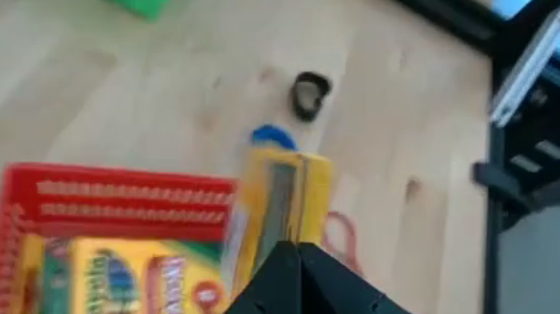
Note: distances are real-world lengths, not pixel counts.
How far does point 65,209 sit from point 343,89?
28.9cm

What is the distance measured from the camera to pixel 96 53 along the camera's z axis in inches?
13.71

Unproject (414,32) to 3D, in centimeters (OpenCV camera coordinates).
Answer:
(16.3, -15.1, 54.1)

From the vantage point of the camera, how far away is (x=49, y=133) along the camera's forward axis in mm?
300

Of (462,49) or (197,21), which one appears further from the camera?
(462,49)

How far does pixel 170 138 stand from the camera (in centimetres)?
33.7

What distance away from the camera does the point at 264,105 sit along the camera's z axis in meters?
0.392

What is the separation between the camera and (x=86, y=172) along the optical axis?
0.786 feet

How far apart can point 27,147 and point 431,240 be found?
0.339 m

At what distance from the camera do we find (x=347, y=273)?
0.085m

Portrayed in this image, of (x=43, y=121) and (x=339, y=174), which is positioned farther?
(x=339, y=174)

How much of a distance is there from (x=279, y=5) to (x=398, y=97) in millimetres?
160

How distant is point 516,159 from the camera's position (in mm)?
680

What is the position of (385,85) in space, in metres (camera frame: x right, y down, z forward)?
(0.112, -0.076, 0.471)

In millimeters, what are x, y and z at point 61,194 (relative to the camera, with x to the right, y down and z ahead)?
(-127, 22, 242)

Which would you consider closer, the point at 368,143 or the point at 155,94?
the point at 155,94

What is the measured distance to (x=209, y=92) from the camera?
1.228 ft

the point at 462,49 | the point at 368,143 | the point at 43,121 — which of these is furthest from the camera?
the point at 462,49

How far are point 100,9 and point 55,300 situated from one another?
252mm

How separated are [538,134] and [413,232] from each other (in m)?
0.368

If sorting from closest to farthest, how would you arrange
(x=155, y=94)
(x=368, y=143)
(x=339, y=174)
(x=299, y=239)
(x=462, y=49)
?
(x=299, y=239), (x=155, y=94), (x=339, y=174), (x=368, y=143), (x=462, y=49)

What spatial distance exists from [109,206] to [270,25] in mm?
267

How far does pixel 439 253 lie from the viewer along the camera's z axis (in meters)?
0.388
